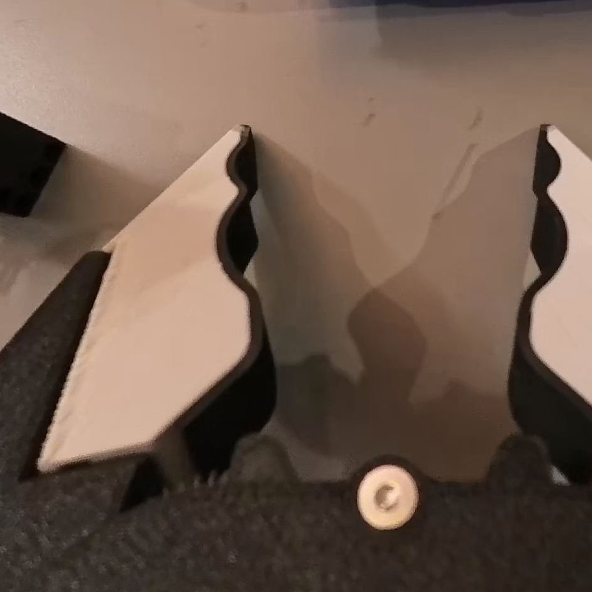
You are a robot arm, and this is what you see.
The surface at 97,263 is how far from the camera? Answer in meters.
The surface at 97,263 sits about 0.096 meters away.
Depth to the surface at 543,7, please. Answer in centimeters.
13.3 centimeters from the camera.
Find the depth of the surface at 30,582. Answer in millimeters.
63 millimeters from the camera.
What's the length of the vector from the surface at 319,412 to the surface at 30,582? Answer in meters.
It's about 0.089 meters.
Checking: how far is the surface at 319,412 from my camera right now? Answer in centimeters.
About 14.6 centimeters from the camera.
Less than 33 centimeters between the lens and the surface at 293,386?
yep
